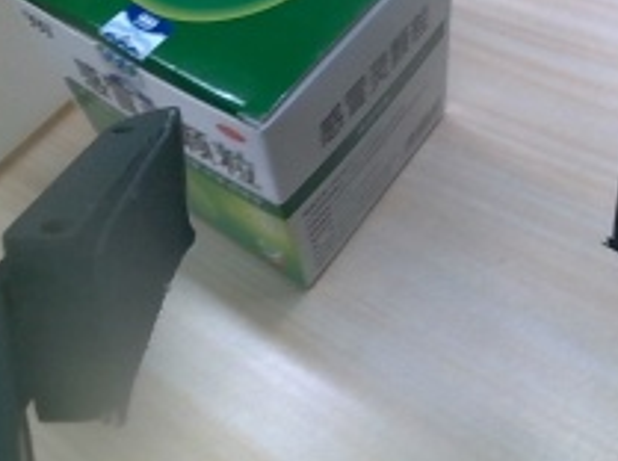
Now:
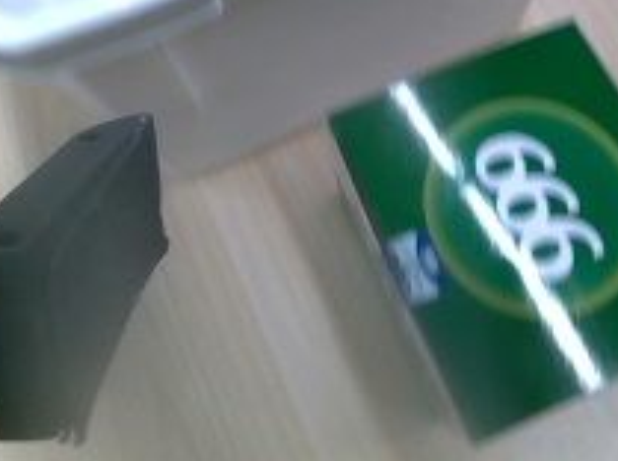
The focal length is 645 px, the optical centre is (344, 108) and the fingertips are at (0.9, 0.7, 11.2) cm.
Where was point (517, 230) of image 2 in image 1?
out of view
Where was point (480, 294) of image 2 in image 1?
[204, 19]
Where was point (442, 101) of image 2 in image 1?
out of view
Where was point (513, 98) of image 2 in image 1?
out of view
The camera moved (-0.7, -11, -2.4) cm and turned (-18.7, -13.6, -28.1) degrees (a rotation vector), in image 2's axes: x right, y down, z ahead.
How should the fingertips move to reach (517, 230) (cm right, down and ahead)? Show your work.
Same point in image 1: out of view, so can't triangulate
Depth: about 15.6 cm
Right of the camera = (x - centre x) * depth / focal length = (517 - 344) * 15.6 / 645 = 4.2 cm
Down from the camera = (y - centre y) * depth / focal length = (230 - 108) * 15.6 / 645 = 3.0 cm
Offset = (right, down, depth) - fingertips = (4.2, 3.0, 15.6) - (0.9, 0.7, 11.2) = (3.3, 2.3, 4.4) cm
Between the fingers? no
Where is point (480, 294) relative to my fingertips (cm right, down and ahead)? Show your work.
Same point in image 1: (204, 19)
Lens distortion: small
With the camera's turn undone = (204, 19) rotated by (18.7, 13.6, 28.1) degrees = (466, -229)
Disparity in y = -229 - 294 = -523 px
Pixels from centre = -229 - 108 = -337 px
Depth = (focal length * move down - pixels from centre * move ahead) / disparity = (645 * (-11) - (-337) * (-2.4)) / (-523) = (-7095 - 808.8) / (-523) = -7903.8 / (-523) = 15.1 cm
Right of the camera = (x - centre x) * depth / focal length = (480 - 344) * 15.1 / 645 = 3.2 cm
Down from the camera = (y - centre y) * depth / focal length = (294 - 108) * 15.1 / 645 = 4.4 cm
Offset = (right, down, depth) - fingertips = (3.2, 4.4, 15.1) - (0.9, 0.7, 11.2) = (2.3, 3.7, 3.9) cm
Between the fingers? no
